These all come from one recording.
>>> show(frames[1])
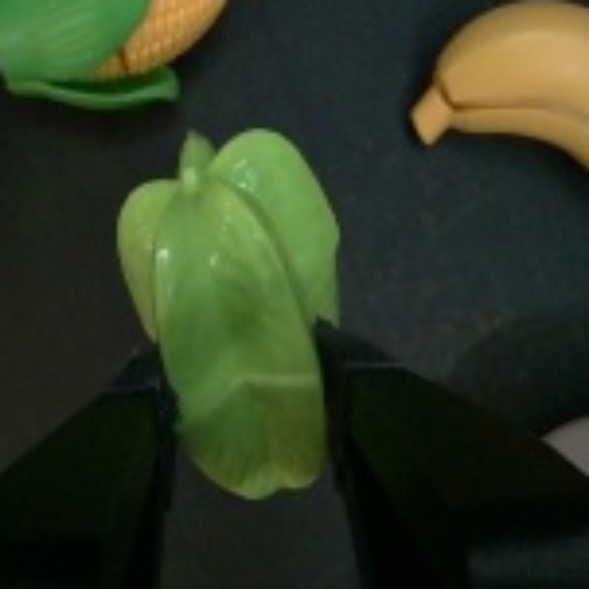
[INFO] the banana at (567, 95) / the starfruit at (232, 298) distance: 5.7 inches
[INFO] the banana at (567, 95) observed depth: 8.3 inches
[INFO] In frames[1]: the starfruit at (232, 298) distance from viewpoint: 4.8 inches
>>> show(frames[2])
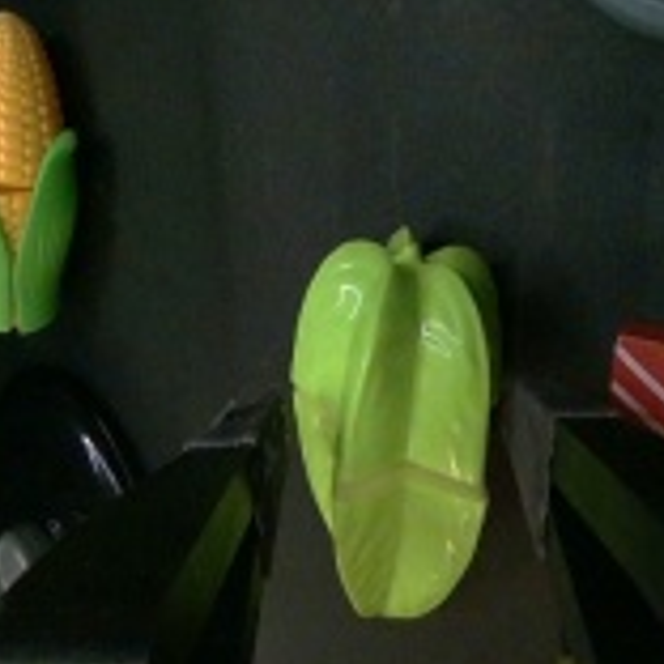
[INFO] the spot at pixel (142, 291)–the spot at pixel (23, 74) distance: 2.5 inches
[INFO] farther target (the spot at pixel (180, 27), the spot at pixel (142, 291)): the spot at pixel (142, 291)
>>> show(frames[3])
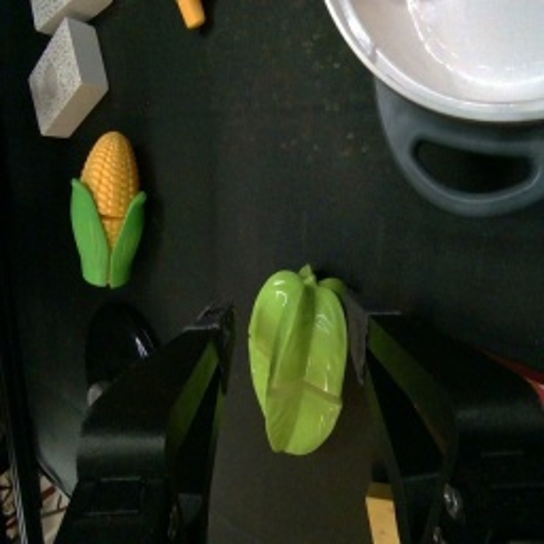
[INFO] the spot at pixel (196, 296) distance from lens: 8.7 inches
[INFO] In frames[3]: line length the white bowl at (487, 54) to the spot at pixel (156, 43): 7.2 inches
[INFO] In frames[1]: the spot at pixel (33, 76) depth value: 7.4 inches
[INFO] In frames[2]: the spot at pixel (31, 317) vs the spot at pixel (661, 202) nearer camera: the spot at pixel (661, 202)
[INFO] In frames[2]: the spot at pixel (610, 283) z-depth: 5.4 inches
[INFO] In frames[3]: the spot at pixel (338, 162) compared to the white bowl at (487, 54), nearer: the white bowl at (487, 54)
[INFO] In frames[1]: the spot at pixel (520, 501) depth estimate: 3.1 inches
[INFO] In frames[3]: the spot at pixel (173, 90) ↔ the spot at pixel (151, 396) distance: 6.7 inches
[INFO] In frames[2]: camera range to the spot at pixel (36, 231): 8.6 inches
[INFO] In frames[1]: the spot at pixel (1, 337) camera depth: 8.9 inches
